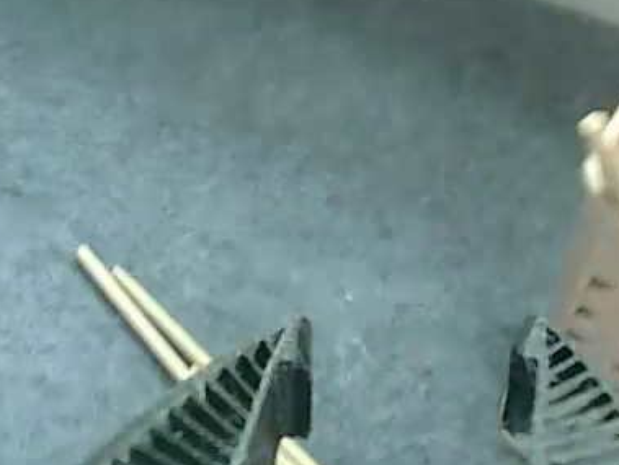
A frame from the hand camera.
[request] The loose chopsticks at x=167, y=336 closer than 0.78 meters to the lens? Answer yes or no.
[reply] Yes
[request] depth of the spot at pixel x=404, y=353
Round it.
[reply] Somewhere near 0.31 meters.
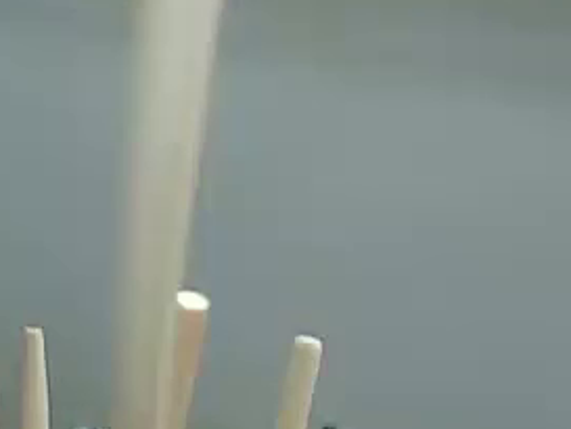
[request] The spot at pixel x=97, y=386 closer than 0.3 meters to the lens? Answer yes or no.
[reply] No
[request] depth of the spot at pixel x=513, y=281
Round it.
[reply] Somewhere near 0.36 meters.
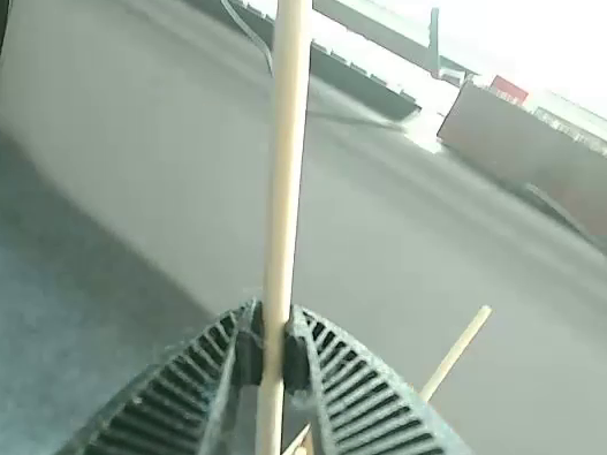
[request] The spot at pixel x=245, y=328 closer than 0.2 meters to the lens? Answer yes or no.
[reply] Yes
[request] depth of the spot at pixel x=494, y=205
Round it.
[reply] Somewhere near 0.37 meters.
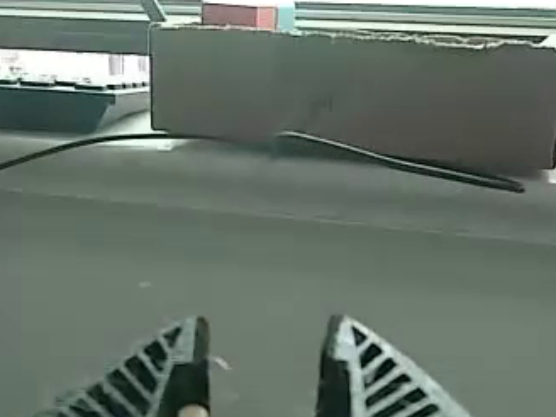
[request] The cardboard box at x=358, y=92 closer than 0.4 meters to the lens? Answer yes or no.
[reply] Yes
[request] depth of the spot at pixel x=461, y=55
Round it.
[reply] Somewhere near 0.30 meters.
